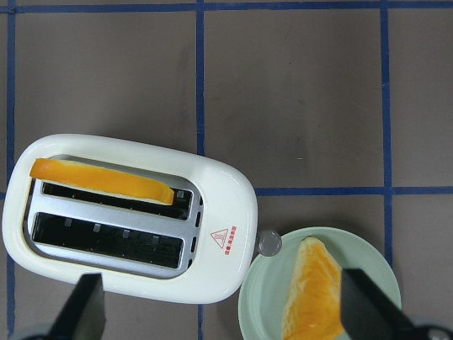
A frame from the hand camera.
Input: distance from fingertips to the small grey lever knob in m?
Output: 0.204 metres
